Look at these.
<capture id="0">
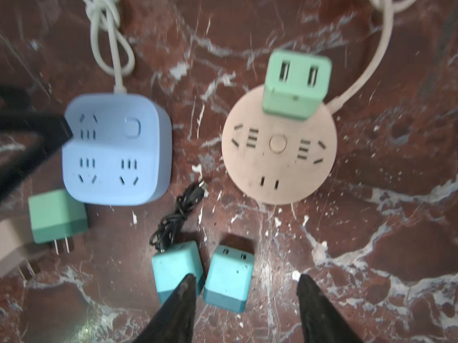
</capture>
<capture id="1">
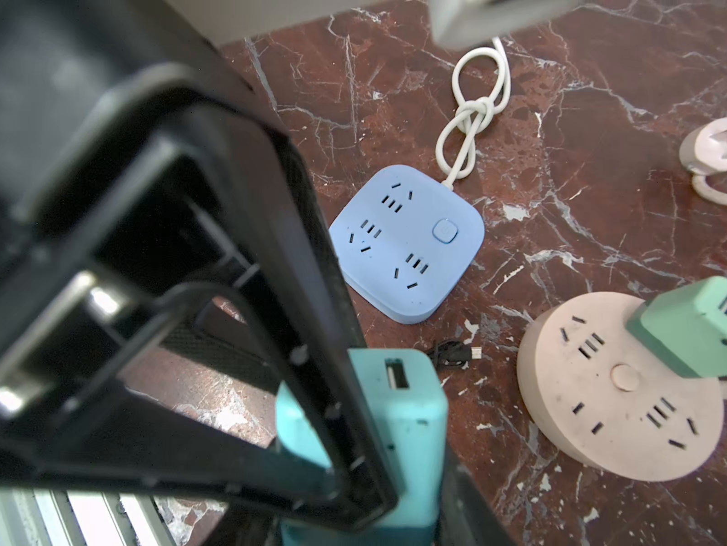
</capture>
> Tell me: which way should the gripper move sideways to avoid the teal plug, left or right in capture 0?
Left
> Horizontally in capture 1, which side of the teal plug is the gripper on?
Left
